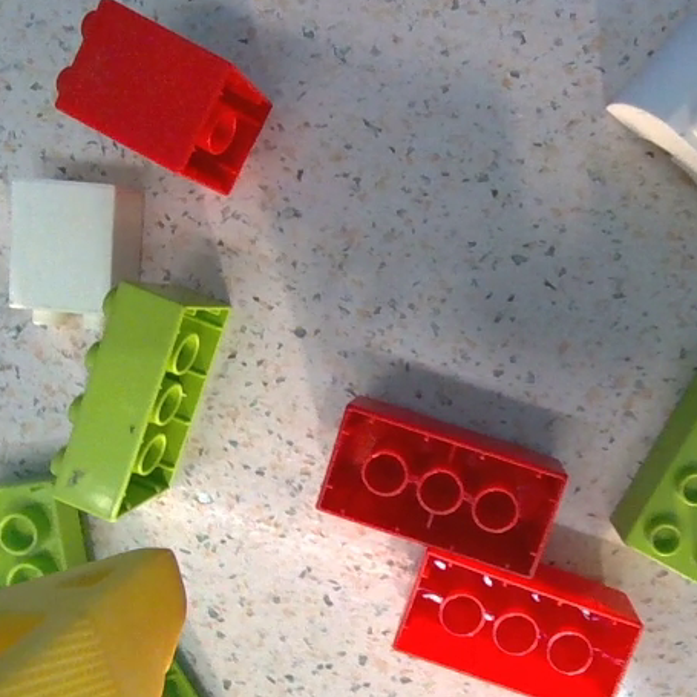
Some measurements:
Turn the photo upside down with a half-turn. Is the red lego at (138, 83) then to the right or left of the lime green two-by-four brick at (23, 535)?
left

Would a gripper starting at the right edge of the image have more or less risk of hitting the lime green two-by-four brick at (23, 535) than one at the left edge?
less

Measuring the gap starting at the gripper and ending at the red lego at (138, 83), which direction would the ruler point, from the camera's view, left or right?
left

